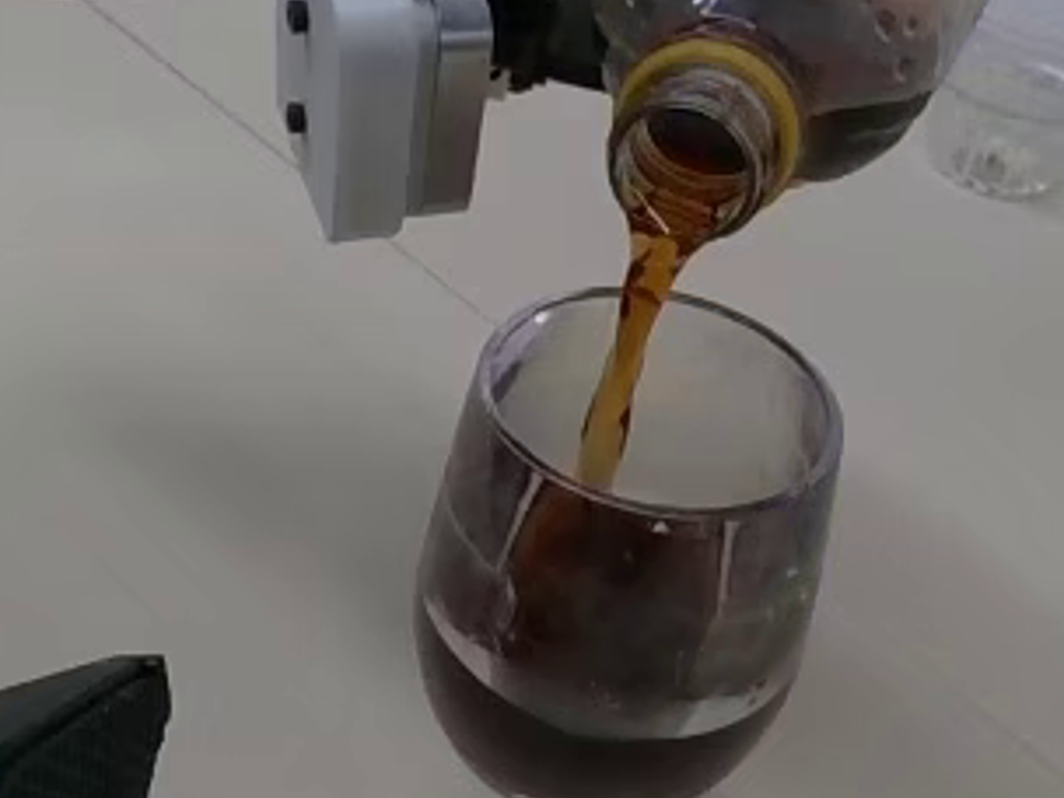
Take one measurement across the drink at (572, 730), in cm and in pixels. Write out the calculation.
True size ≈ 5.4 cm
Edge pixels: (433, 699), (734, 768)
Size in pixels = √((734 − 433)² + (768 − 699)²) = 309 px
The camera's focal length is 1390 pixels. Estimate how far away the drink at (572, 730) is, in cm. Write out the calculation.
Depth = focal length × true size / size in pixels = 1390 × 5.4 / 309 = 24.3 cm
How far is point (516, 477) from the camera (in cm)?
21.1
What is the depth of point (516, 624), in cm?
22.2
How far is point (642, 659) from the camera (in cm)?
21.8
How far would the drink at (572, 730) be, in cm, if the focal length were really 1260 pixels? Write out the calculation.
Depth = focal length × true size / size in pixels = 1260 × 5.4 / 309 = 22.0 cm
